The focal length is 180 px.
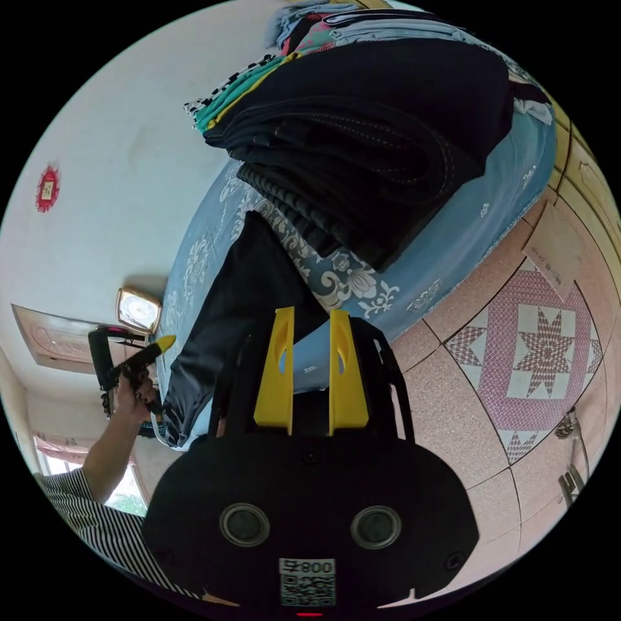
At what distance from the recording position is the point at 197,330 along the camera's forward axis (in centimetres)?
71.4

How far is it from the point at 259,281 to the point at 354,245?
33.9 cm

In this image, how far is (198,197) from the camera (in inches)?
43.64

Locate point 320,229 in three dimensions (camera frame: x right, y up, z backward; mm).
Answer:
(11, 135, -271)

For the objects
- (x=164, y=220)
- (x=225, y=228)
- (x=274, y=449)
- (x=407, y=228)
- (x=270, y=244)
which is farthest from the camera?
(x=164, y=220)

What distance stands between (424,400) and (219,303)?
121.6cm

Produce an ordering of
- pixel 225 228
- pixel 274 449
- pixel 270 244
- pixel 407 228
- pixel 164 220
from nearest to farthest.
pixel 274 449, pixel 407 228, pixel 270 244, pixel 225 228, pixel 164 220

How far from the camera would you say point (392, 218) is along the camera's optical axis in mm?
191

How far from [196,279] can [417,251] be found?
0.986 metres

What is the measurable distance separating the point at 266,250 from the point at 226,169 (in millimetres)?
1114

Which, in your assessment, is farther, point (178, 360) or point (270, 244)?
point (178, 360)

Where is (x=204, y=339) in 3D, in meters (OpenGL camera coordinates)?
(-0.450, -0.103, -0.669)

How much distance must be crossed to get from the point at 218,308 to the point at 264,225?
33.1 centimetres

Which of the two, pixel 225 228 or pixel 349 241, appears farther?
pixel 225 228

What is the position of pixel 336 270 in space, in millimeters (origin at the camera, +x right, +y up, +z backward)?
(43, 86, -341)

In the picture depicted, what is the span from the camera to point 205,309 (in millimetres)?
669

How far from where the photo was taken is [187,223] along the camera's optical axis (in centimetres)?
122.0

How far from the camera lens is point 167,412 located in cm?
98.0

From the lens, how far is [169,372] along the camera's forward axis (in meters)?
1.060

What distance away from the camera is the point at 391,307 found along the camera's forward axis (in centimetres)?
38.0

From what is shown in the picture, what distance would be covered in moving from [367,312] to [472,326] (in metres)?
0.938

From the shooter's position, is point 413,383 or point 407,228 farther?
point 413,383

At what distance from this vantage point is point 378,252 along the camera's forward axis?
0.217 meters
